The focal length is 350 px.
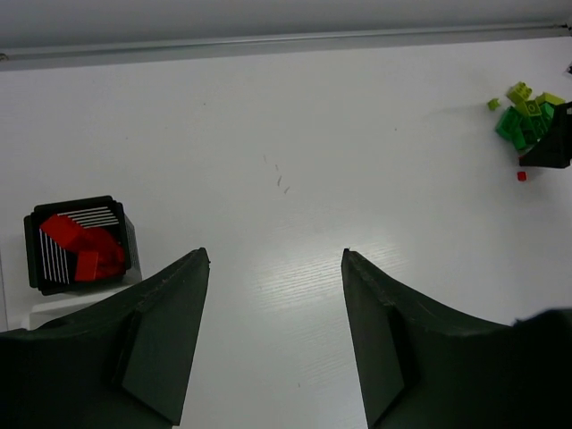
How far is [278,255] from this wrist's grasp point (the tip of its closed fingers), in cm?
33.3

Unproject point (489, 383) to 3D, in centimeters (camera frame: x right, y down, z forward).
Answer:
(2.7, 2.3, 4.8)

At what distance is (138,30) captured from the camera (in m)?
0.500

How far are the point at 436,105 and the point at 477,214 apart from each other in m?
0.205

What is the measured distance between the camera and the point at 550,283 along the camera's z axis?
57.7 centimetres

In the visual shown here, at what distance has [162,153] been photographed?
47.8cm

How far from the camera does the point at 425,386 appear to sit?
62 millimetres

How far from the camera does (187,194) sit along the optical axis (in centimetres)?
47.1

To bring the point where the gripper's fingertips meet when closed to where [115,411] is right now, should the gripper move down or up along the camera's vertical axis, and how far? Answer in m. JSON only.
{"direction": "down", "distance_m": 0.023}

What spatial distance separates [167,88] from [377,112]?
1.094 feet

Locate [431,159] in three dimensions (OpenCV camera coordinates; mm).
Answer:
(238, -93, 585)

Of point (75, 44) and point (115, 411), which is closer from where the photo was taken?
point (115, 411)

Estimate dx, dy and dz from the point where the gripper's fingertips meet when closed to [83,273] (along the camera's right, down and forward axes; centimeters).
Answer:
(-20.5, 4.1, 20.9)

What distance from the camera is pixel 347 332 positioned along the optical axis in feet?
1.555

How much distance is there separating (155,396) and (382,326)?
63mm

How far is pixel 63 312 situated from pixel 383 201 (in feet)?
1.417

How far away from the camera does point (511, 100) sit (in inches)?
26.35

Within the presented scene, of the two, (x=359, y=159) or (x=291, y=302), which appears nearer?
(x=291, y=302)

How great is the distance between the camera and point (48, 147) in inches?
17.46

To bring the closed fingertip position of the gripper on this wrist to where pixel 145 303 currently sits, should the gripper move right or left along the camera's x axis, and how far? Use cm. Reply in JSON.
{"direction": "left", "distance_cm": 3.0}

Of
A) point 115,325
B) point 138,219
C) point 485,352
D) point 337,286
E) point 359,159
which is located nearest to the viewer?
point 485,352

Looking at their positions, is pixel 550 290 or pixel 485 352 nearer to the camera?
pixel 485 352

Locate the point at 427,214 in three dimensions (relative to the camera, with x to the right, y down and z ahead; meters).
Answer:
(0.220, -0.001, 0.555)

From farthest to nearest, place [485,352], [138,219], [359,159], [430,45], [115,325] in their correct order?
[430,45] > [359,159] > [138,219] > [115,325] > [485,352]

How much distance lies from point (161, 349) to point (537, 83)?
2.834 feet

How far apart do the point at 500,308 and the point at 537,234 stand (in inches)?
6.31

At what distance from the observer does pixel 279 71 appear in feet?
1.830
